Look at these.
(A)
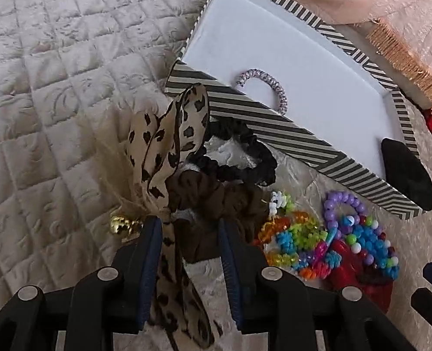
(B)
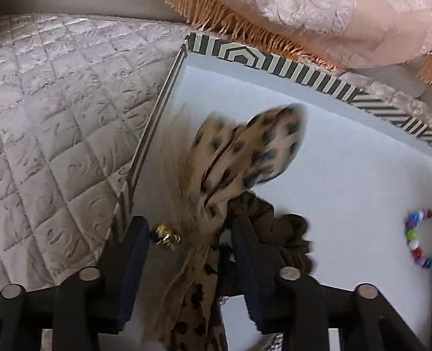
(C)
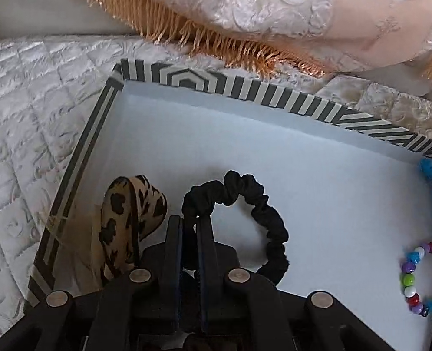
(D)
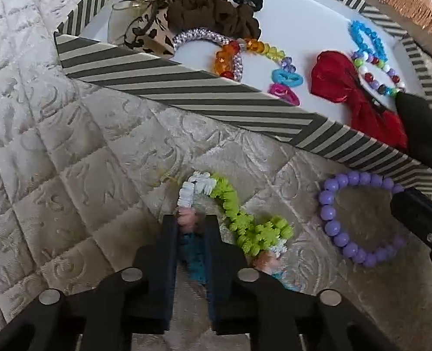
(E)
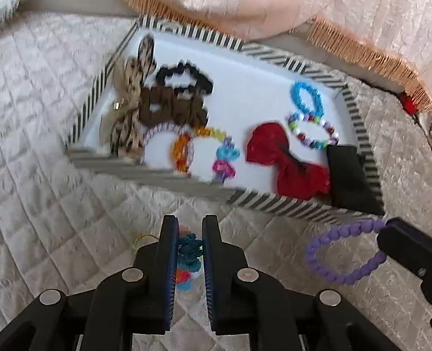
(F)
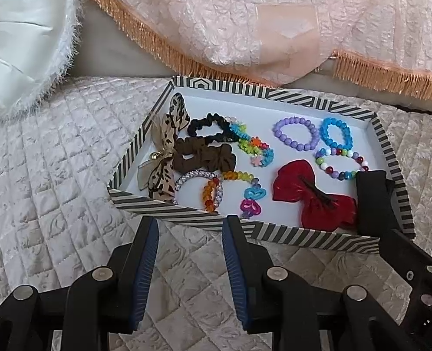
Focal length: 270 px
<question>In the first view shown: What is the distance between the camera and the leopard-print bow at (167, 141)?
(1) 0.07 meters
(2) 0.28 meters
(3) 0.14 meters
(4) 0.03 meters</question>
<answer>(3)</answer>
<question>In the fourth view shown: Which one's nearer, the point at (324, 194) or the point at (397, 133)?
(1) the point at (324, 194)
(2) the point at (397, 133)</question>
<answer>(1)</answer>
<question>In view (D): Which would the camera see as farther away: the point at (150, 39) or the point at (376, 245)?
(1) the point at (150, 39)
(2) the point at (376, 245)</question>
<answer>(2)</answer>
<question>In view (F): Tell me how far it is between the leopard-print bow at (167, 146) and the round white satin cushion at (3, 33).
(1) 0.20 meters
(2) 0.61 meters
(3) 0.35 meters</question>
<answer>(3)</answer>
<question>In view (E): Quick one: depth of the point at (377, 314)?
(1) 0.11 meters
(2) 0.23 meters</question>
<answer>(2)</answer>
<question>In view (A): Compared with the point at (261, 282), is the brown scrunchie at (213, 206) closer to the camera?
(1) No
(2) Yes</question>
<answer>(1)</answer>
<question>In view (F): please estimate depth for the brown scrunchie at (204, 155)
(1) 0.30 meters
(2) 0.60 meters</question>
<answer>(1)</answer>
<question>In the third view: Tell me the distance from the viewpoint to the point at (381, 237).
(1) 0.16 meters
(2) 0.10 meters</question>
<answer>(1)</answer>
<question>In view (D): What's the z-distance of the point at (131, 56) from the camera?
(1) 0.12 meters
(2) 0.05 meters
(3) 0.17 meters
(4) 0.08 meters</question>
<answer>(1)</answer>
